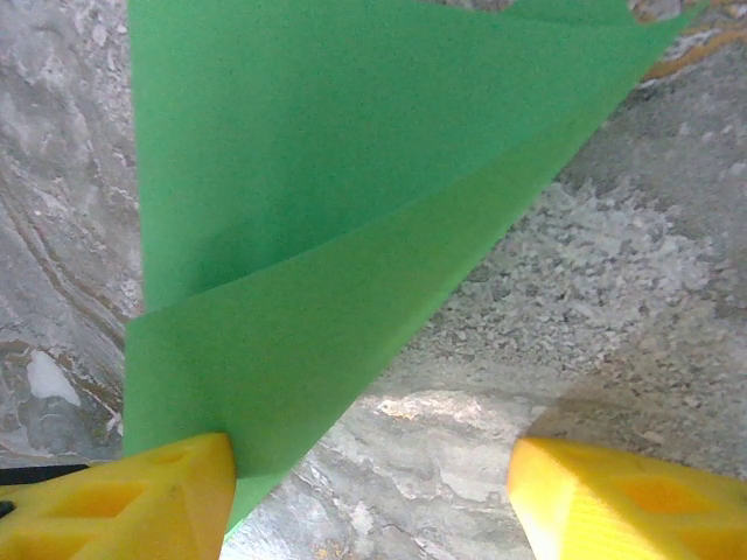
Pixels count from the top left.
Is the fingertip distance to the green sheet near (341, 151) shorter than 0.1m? Yes.
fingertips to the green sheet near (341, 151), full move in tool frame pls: Left 0.007m, up 0.058m, forward 0.017m.
